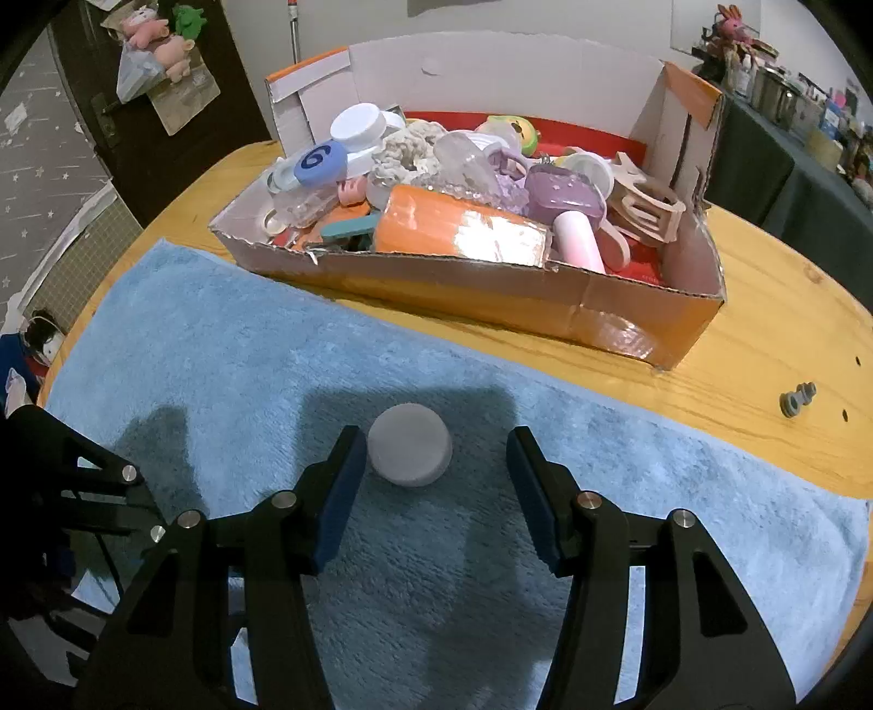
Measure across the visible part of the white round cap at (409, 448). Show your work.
True span ≈ 3.2 cm
Edges: (409, 402), (409, 487)
Span in pixels = 487 - 402 = 85 px
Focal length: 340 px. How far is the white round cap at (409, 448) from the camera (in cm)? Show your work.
Distance from the camera = focal length * true span / span in pixels = 340 * 3.2 / 85 = 12.8 cm
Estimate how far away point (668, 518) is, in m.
0.064
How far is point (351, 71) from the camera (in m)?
0.231
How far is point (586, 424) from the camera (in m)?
0.124
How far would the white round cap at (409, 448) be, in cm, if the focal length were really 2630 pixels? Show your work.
Distance from the camera = focal length * true span / span in pixels = 2630 * 3.2 / 85 = 99.0 cm
